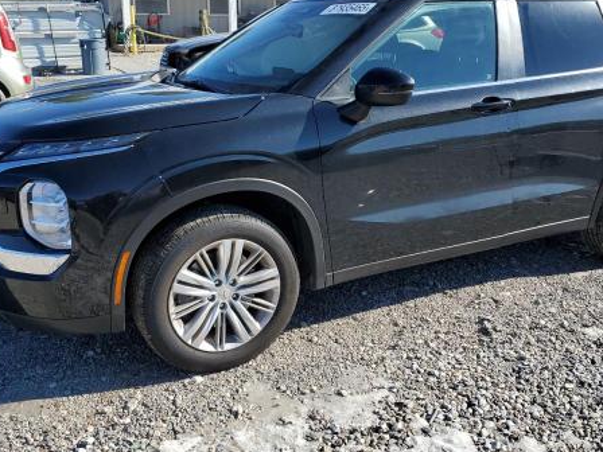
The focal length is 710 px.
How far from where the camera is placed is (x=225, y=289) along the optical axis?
3362 mm

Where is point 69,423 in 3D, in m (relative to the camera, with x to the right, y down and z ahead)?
(-0.98, 0.84, 3.06)

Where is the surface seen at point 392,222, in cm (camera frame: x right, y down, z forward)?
(47, -2, 370)

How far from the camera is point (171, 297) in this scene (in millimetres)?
3245

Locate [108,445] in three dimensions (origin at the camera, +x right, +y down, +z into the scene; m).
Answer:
(-0.77, 0.88, 2.90)

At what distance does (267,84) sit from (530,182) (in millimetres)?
1642

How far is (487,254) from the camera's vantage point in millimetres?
4978

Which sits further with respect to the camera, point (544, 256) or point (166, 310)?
point (544, 256)

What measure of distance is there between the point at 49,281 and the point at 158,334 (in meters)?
0.52

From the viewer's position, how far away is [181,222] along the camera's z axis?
10.6ft

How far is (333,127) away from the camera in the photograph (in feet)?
11.4

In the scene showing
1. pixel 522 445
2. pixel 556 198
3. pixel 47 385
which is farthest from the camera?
pixel 556 198

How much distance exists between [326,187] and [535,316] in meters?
1.50

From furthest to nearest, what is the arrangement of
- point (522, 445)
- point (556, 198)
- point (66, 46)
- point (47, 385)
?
1. point (66, 46)
2. point (556, 198)
3. point (47, 385)
4. point (522, 445)

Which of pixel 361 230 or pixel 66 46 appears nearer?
pixel 361 230

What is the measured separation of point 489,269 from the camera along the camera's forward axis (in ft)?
15.5

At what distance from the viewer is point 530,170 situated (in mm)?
4089

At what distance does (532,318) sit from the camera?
4.00m

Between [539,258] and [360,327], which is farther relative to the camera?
[539,258]

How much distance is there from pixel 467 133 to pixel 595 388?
56.9 inches

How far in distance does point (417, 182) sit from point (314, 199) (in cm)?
61

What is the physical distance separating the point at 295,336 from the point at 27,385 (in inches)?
52.4

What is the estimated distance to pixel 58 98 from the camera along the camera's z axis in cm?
377
